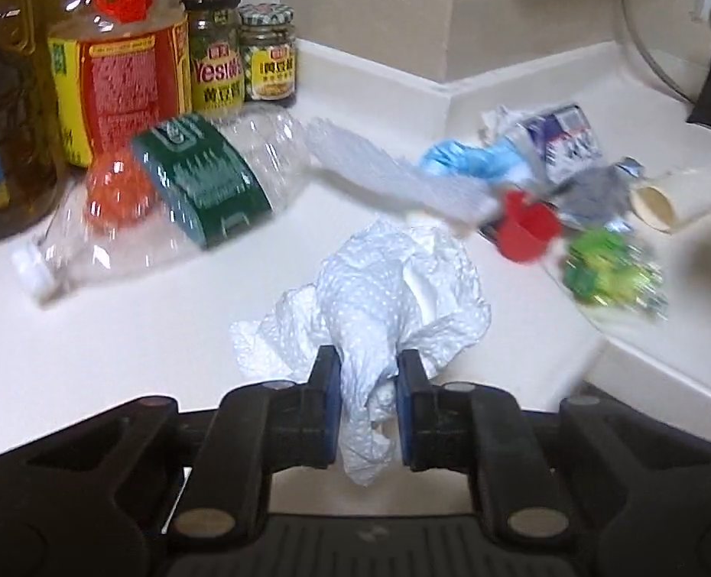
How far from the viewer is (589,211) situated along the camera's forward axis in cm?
38.8

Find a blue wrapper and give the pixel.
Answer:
(464, 159)

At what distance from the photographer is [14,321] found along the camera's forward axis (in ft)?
0.967

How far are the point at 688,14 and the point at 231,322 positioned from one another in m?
0.762

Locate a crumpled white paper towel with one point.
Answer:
(387,289)

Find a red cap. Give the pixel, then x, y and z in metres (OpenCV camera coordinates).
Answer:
(529, 228), at (0.111, -0.038, 0.354)

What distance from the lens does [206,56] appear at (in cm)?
46.2

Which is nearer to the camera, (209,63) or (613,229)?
(613,229)

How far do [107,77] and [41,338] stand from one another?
0.187 metres

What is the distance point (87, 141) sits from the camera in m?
0.383

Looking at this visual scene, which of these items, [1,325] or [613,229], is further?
[613,229]

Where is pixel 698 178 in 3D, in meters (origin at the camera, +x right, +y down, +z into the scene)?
(0.300, -0.089, 0.430)

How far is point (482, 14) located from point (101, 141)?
340 mm

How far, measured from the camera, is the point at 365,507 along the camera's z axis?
0.719 feet

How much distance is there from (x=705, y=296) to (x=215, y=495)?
378 mm

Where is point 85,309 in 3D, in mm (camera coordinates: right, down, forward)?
(-158, 15, 309)

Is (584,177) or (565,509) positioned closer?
(565,509)

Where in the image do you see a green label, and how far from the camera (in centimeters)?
(189,189), 34.5 centimeters

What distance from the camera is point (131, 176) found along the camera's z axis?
34.5 cm

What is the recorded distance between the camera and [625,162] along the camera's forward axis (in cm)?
42.7

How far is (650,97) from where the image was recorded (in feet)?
2.294

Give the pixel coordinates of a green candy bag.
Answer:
[609,270]

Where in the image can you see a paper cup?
(670,201)
